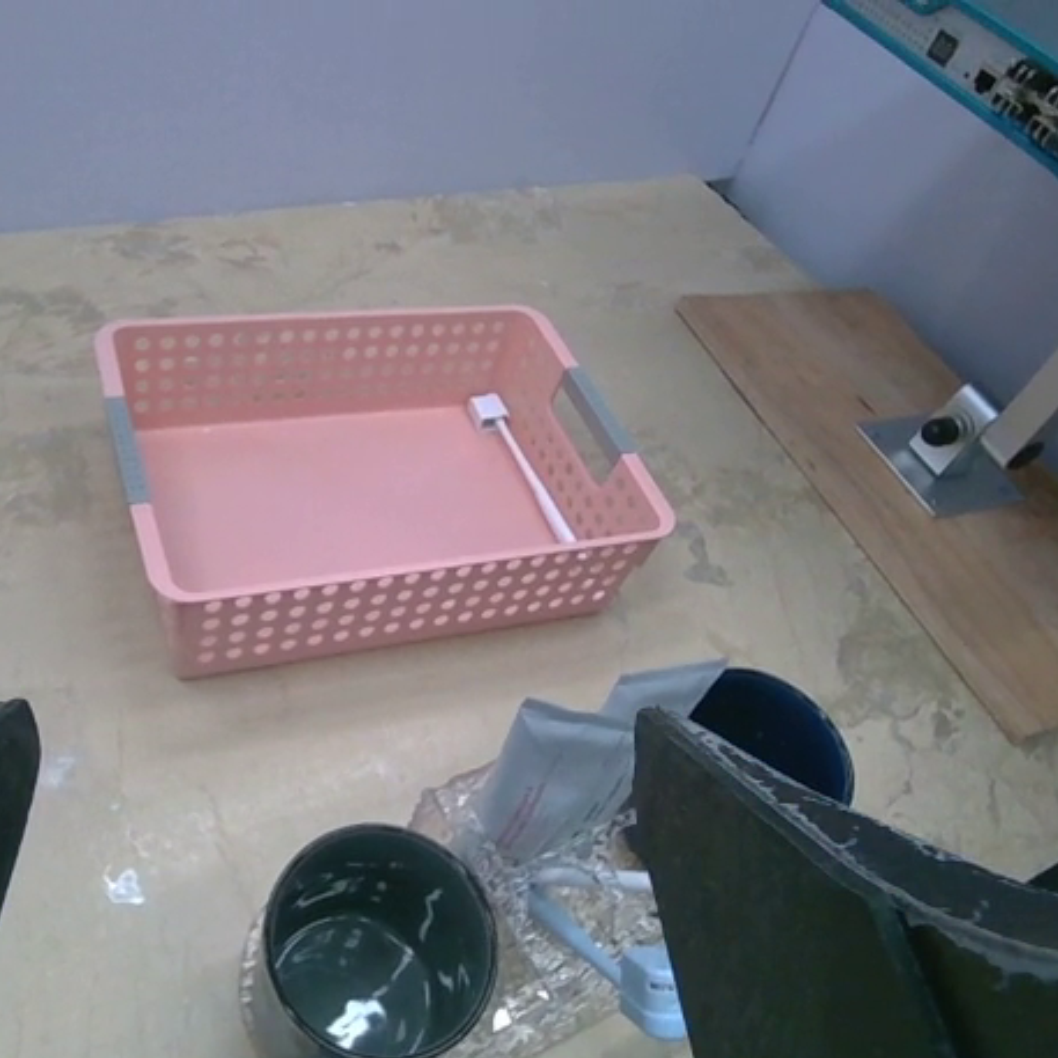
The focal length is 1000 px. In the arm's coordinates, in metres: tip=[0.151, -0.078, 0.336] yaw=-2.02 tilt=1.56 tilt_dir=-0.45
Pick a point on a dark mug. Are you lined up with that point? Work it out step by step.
Dark mug: at (378, 936)
Going straight down, the gripper lands: below the image
Gap right in the image ≈ 0.065 m
Gap up in the image ≈ 0.090 m
Image right, in the arm's axes = (cos(yaw), sin(yaw)) = (cos(-2.02), sin(-2.02)) = (-0.434, -0.901)
Image up, in the arm's axes = (-sin(yaw), cos(yaw)) = (0.901, -0.434)
Move = gap right · image right + gap up · image up = 0.065 · (-0.434, -0.901) + 0.090 · (0.901, -0.434) = (0.053, -0.098) m
New position = tip + move = (0.151, -0.078) + (0.053, -0.098) = (0.204, -0.176) m
Distance to move = √(0.053² + (-0.098)²) = 0.111 m
Lined up (within 0.02 m)? 0.111 ≥ 0.02, so no
